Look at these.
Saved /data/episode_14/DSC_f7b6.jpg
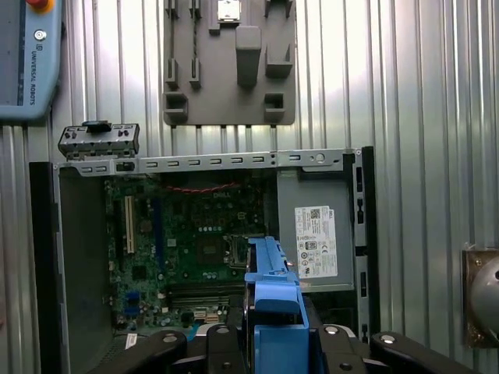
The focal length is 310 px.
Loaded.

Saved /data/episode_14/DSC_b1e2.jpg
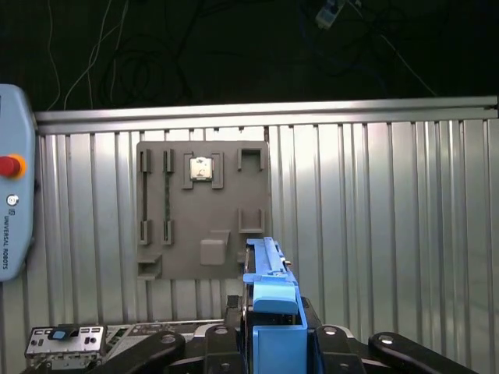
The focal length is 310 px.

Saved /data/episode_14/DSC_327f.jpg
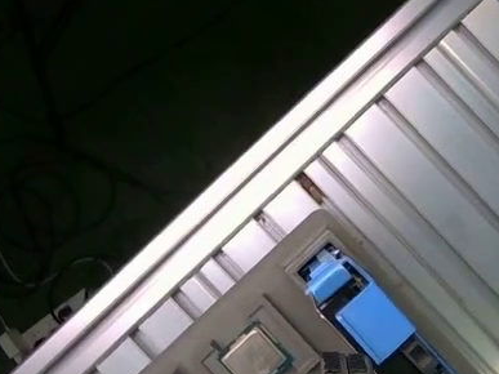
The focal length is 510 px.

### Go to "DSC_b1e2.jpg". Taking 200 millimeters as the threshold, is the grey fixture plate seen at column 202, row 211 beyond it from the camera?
Yes

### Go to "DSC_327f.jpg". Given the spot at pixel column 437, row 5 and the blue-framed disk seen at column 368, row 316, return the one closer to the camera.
blue-framed disk seen at column 368, row 316

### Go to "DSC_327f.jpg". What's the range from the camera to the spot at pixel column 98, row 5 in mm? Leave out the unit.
1225

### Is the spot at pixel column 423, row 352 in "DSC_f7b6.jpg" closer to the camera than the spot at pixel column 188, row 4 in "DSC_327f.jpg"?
Yes

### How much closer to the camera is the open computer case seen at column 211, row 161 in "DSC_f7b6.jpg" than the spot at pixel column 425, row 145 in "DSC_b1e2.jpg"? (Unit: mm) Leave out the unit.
182

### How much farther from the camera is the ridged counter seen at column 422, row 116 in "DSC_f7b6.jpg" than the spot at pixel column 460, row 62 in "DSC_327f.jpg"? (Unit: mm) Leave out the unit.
142

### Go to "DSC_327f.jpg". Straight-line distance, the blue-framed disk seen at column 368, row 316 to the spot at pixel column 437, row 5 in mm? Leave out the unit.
259

